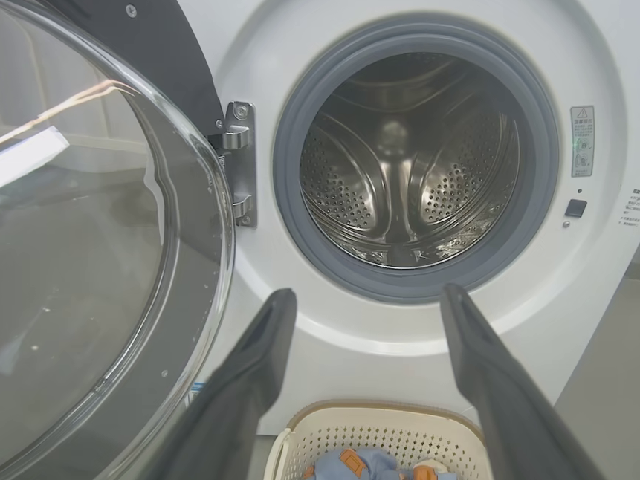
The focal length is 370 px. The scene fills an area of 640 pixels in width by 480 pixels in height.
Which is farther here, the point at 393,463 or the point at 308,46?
the point at 393,463

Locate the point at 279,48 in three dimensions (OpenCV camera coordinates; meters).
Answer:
(-0.039, -0.182, 0.353)

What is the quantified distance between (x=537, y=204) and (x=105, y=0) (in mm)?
424

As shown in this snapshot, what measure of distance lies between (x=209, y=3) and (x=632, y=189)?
0.469 m

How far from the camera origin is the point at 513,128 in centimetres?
37.7

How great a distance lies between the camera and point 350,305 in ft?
1.594

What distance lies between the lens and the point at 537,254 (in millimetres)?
430

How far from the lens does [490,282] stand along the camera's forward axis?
458 millimetres

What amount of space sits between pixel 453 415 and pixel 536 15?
1.640 ft

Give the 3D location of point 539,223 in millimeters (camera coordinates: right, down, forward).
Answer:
(260, -20, 409)

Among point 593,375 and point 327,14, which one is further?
point 593,375

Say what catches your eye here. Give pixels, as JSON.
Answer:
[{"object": "washing machine door", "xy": [44, 247]}]

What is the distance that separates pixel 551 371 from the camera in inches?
19.48

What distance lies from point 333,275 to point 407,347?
0.158 m

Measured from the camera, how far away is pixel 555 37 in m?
0.316

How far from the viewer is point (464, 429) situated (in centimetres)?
49.8

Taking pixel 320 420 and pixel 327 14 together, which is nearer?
pixel 327 14

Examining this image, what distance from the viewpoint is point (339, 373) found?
1.709ft
